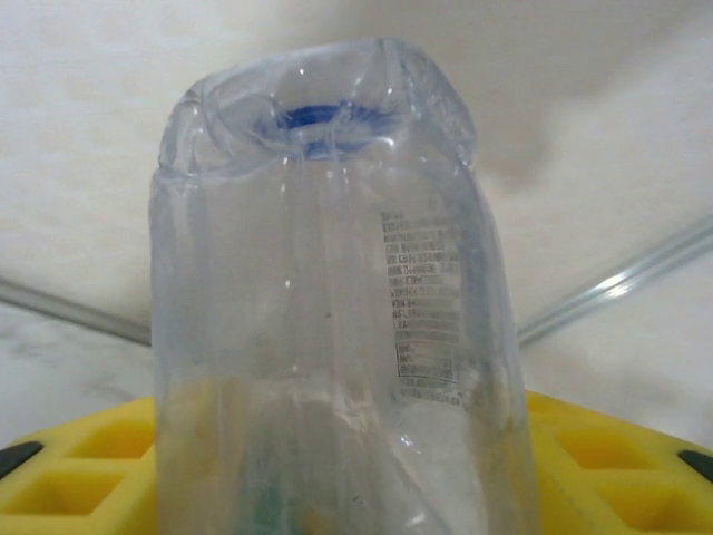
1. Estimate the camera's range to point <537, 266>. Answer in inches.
25.7 inches
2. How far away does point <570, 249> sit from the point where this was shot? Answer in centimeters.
63.1 centimeters
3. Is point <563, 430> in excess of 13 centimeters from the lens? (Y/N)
N
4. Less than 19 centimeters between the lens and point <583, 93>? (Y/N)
N
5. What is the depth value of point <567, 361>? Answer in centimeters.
71.9 centimeters
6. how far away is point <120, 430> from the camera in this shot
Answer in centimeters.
7.1 centimeters
